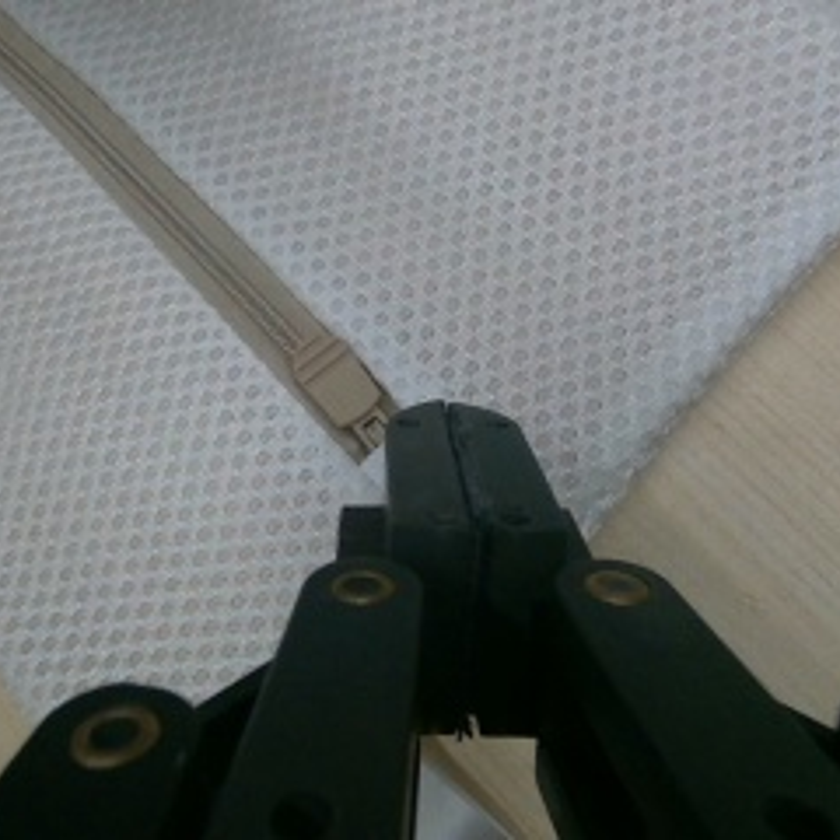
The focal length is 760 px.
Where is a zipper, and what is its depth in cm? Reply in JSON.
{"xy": [313, 358], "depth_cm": 13.9}
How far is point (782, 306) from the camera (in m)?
0.13
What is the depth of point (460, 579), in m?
0.07
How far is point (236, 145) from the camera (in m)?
0.15
